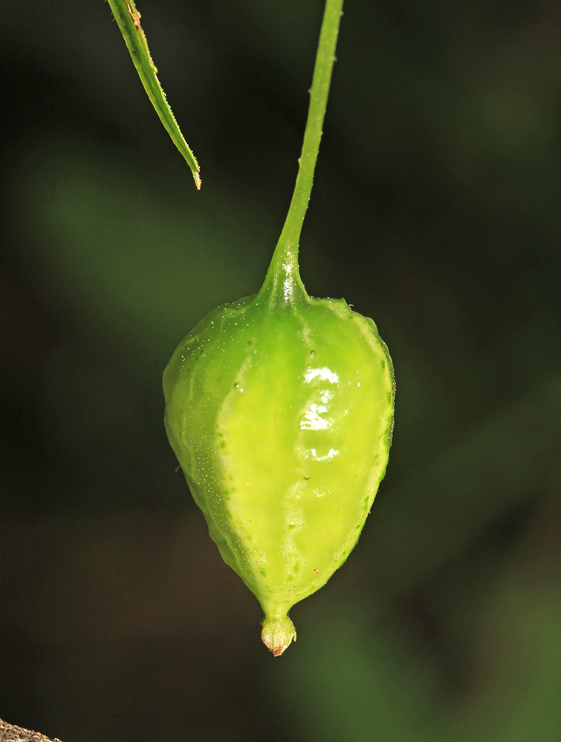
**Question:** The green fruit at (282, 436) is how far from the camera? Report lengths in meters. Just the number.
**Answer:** 0.059

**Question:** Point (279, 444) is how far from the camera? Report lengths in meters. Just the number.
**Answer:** 0.060

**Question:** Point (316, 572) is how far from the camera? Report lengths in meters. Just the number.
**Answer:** 0.063

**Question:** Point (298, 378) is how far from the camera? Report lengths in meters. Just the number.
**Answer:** 0.060

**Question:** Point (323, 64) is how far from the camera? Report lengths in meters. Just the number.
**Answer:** 0.051

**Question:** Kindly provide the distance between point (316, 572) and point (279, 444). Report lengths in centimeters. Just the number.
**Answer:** 0.8

